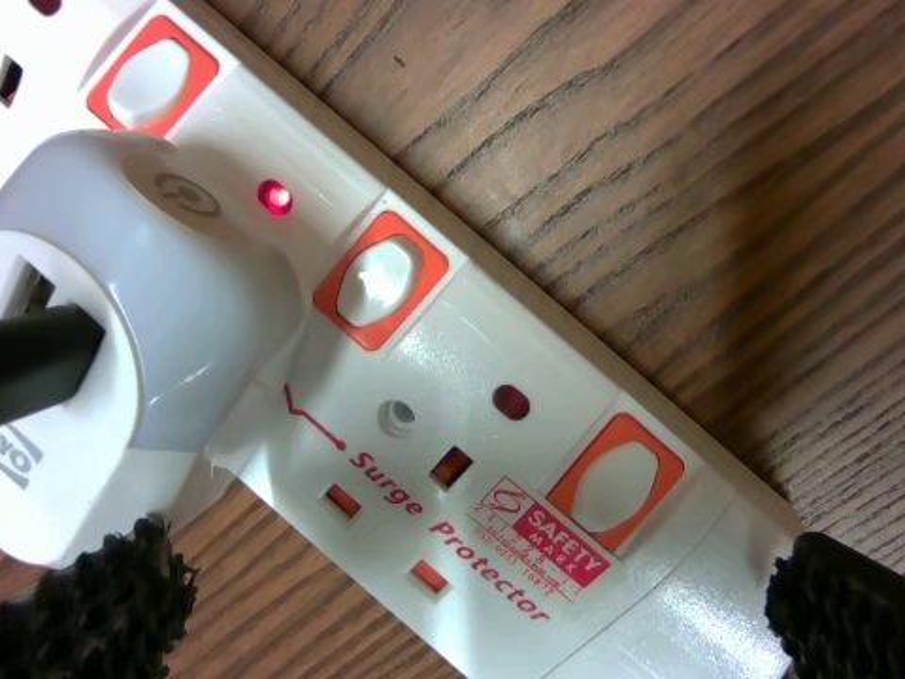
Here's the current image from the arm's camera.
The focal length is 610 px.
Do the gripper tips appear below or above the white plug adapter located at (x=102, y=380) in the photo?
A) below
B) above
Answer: A) below
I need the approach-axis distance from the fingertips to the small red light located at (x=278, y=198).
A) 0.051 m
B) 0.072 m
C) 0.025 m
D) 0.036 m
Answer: D) 0.036 m
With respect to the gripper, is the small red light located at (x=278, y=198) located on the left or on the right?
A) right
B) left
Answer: B) left
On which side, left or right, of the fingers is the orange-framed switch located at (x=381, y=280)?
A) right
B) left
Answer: B) left
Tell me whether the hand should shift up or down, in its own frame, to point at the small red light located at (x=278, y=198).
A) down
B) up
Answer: B) up
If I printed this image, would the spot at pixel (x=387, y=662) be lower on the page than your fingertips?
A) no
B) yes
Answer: B) yes
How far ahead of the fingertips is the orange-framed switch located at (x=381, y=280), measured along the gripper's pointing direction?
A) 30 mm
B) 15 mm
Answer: A) 30 mm
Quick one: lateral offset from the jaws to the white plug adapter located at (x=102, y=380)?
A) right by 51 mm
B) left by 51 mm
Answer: B) left by 51 mm
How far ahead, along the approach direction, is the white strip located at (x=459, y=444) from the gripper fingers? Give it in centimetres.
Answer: 1.9 cm
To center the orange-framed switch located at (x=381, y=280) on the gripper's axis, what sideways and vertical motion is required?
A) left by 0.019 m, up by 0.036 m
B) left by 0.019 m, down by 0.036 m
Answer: A) left by 0.019 m, up by 0.036 m
